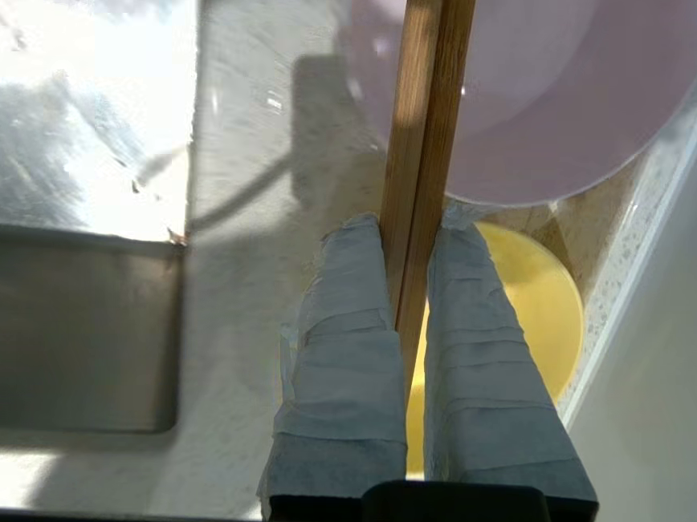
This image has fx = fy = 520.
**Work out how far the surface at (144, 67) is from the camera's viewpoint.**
378 millimeters

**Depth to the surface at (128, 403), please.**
287 millimeters

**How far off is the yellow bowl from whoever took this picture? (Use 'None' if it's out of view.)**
216 millimeters

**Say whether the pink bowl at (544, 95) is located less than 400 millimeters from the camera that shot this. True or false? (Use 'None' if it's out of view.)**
true

